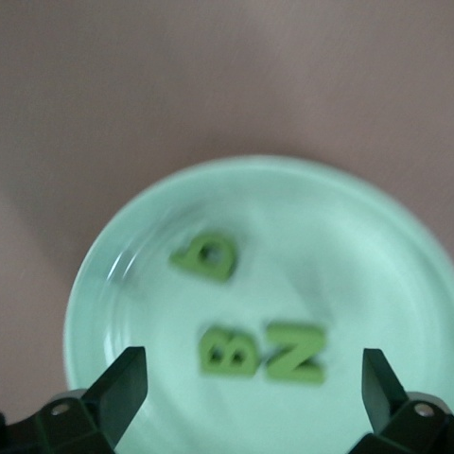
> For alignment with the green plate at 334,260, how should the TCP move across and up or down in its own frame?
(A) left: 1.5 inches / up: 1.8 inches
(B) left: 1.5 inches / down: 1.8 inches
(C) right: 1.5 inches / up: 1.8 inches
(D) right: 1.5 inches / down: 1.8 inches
C
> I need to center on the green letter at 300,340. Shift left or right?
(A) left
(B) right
B
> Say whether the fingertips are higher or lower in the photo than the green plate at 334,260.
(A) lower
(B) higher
A
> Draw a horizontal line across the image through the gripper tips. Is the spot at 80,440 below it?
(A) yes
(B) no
A
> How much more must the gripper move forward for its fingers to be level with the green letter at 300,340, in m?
0.017 metres.
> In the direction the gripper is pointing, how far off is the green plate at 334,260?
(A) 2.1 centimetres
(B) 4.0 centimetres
A
